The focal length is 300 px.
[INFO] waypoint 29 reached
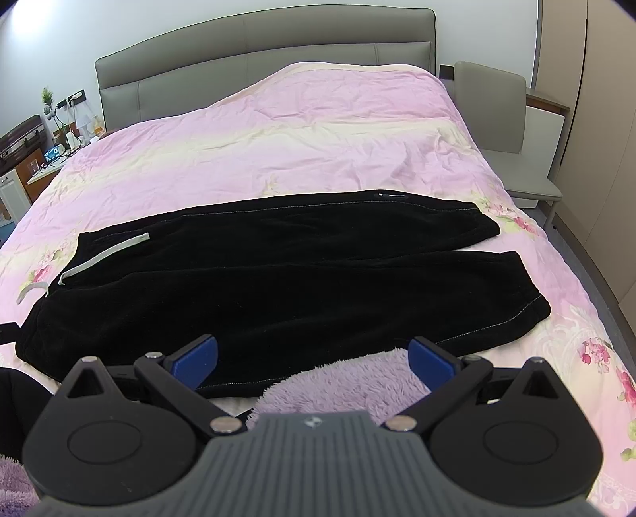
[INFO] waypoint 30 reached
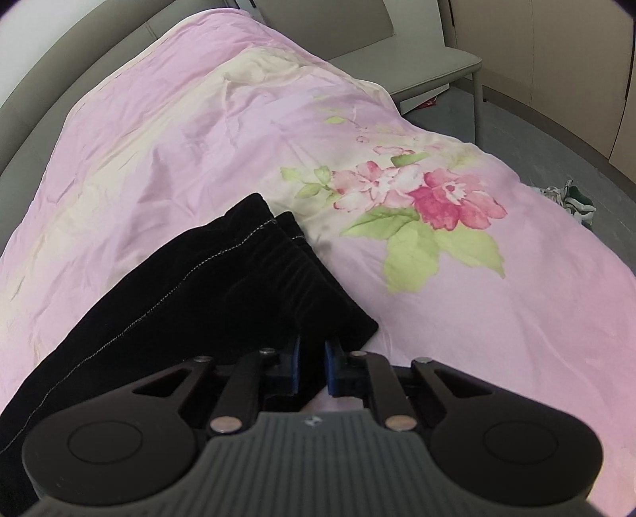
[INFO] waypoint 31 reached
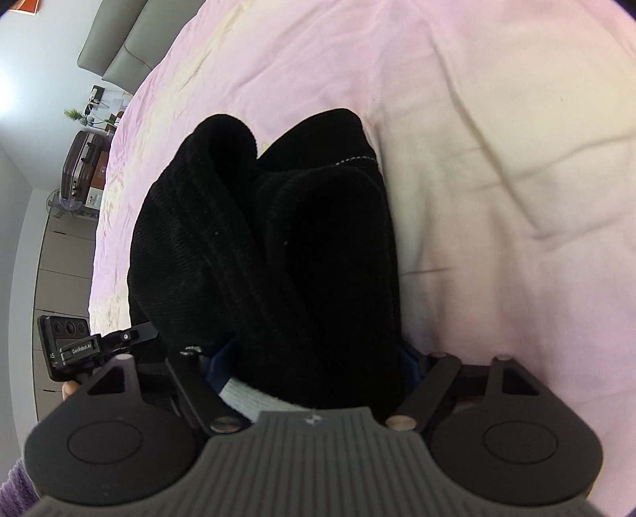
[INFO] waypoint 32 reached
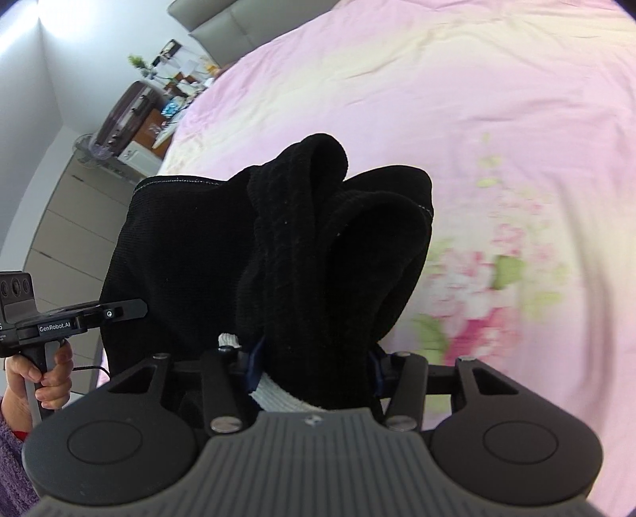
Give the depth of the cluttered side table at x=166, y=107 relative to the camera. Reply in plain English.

I'd say 153.9cm.

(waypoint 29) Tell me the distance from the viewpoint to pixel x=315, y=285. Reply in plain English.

43.5cm from the camera.

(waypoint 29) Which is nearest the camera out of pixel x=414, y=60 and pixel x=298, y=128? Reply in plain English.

Pixel x=298, y=128 is nearer the lens.

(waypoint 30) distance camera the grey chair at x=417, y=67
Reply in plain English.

Looks like 61.0cm.

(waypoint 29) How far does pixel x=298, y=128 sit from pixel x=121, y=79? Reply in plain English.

About 125.1cm apart.

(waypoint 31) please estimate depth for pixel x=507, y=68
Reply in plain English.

Depth: 8.7cm.

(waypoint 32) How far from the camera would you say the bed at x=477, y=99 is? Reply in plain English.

The depth is 31.2cm.

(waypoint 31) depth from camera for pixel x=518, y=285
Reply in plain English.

I'd say 9.0cm.

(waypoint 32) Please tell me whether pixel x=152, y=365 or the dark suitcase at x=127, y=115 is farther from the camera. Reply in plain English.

The farther one is the dark suitcase at x=127, y=115.

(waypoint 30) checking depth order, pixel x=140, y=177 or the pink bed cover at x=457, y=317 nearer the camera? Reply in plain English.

I'd say the pink bed cover at x=457, y=317.

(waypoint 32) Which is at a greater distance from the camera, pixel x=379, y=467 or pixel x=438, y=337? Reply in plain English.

Pixel x=438, y=337 is further.

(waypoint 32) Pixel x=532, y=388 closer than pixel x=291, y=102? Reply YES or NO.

YES

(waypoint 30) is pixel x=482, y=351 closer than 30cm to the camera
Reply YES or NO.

YES

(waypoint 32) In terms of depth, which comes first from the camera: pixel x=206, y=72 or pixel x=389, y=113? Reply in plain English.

Going with pixel x=389, y=113.

